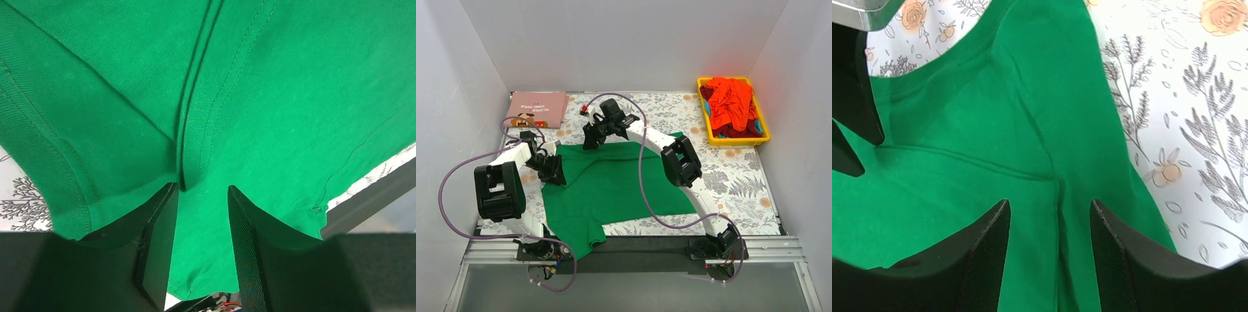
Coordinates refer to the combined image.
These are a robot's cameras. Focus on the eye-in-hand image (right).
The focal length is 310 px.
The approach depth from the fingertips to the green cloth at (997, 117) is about 10cm.
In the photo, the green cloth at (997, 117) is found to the left of the gripper.
